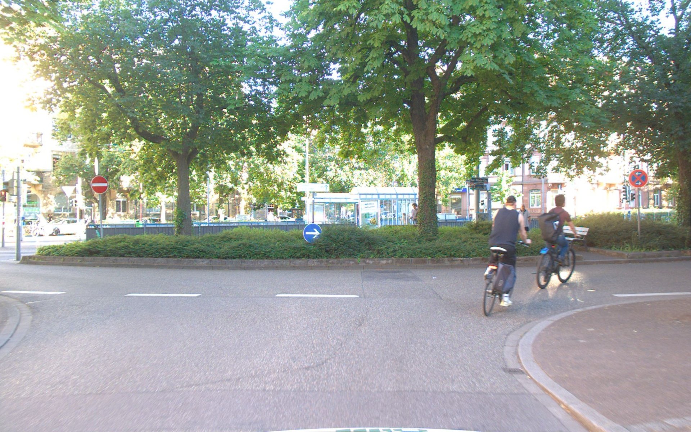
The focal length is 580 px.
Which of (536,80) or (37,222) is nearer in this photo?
(536,80)

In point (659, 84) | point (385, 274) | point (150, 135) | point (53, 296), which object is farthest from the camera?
point (659, 84)

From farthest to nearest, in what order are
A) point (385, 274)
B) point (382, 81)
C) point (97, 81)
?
point (97, 81) > point (382, 81) > point (385, 274)

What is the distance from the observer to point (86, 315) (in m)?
9.27

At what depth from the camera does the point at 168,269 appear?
1783 cm

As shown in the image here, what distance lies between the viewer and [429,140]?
64.6 ft

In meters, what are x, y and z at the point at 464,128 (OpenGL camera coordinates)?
(4.11, 2.89, -21.09)

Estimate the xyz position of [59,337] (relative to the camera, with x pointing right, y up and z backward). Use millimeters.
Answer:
(-3871, -1576, -7704)

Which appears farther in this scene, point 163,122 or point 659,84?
point 659,84

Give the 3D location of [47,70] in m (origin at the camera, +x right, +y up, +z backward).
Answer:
(-9.21, 4.09, -17.62)

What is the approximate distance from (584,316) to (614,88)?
48.8ft

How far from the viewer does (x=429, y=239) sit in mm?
19163

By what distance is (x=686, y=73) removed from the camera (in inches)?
955

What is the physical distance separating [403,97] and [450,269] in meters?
8.93

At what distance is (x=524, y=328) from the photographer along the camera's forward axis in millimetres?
7754

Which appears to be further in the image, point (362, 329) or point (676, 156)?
point (676, 156)

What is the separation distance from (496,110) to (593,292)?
12.6 metres

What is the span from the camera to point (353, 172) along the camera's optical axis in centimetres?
5310

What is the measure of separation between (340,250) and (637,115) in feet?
42.3

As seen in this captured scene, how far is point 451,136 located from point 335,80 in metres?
4.82

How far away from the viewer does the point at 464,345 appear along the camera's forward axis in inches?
266

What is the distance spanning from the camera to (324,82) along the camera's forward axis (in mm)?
17310

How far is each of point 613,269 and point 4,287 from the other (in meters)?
14.6
